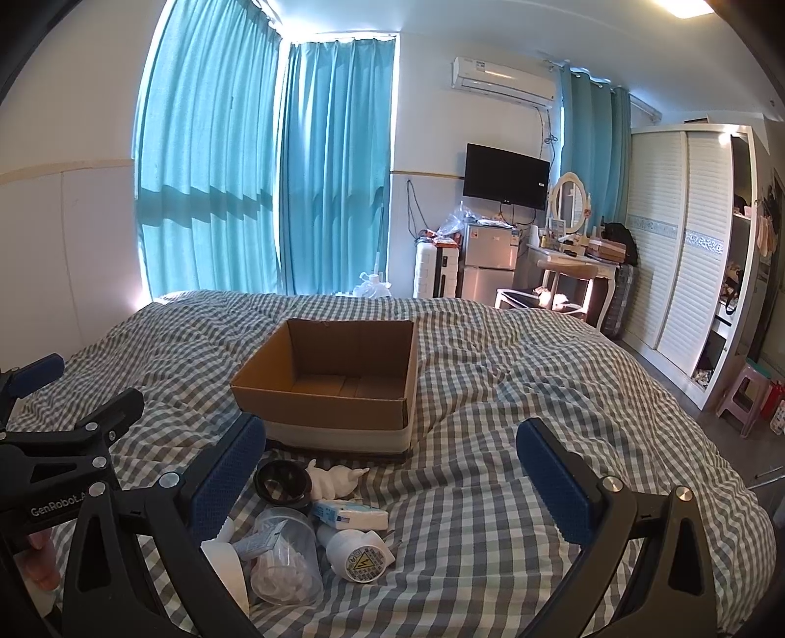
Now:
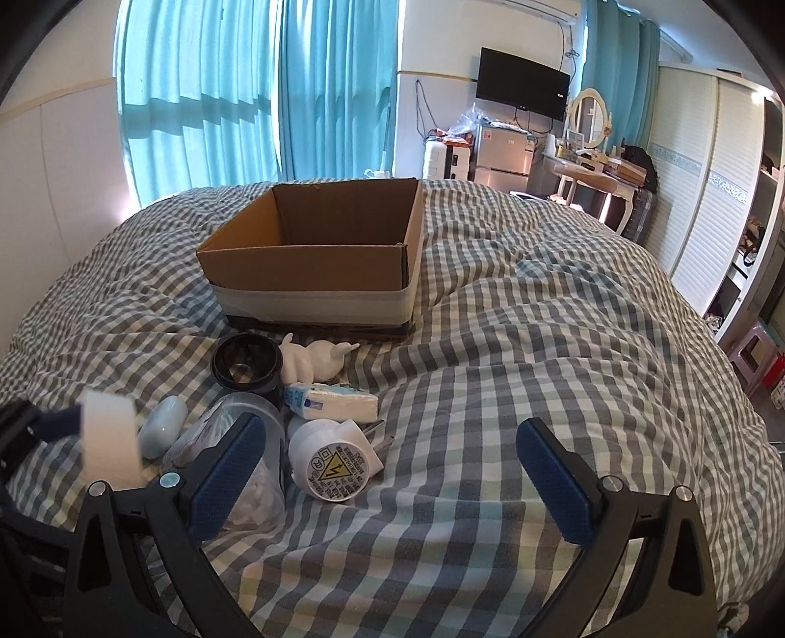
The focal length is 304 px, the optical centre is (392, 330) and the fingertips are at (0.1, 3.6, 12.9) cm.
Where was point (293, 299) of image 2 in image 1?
[314, 433]
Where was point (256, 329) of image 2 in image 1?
[280, 450]
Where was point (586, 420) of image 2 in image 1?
[534, 524]
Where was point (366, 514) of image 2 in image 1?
[386, 588]
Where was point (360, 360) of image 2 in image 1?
[370, 481]
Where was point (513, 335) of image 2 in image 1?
[489, 461]
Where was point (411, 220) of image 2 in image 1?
[409, 373]
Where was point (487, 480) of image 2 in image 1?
[464, 565]
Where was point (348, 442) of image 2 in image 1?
[372, 545]
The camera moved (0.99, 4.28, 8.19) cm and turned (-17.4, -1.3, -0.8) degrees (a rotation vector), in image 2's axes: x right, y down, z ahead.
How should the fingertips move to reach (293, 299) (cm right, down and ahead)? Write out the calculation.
Same point in image 1: (314, 433)
Lens distortion: too large to triangulate
Depth ≈ 27.5 cm
Right of the camera ≈ -9.3 cm
Down from the camera ≈ -2.9 cm
From the fingertips = (right, down, depth) - fingertips = (-9.3, -2.9, 27.5) - (0.1, 3.6, 12.9) = (-9.4, -6.5, 14.6) cm
Between the fingers? no
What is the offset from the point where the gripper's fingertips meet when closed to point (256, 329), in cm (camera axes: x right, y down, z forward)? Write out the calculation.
Same point in image 1: (280, 450)
Lens distortion: too large to triangulate
Depth ≈ 31.4 cm
Right of the camera ≈ -15.1 cm
Down from the camera ≈ -0.1 cm
From the fingertips = (right, down, depth) - fingertips = (-15.1, -0.1, 31.4) - (0.1, 3.6, 12.9) = (-15.2, -3.7, 18.5) cm
Between the fingers? no
